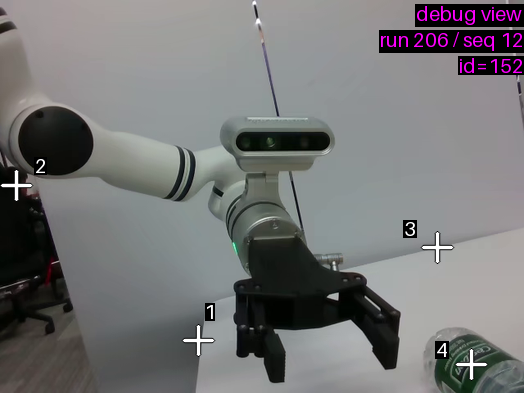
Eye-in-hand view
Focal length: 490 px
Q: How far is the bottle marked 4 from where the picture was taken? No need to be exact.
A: Approximately 39 cm.
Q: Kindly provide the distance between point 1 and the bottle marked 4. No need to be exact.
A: Approximately 58 cm.
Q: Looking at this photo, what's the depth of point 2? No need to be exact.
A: Approximately 229 cm.
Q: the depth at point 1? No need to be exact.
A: Approximately 89 cm.
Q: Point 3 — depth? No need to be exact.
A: Approximately 88 cm.
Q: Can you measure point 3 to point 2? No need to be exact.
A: Approximately 202 cm.
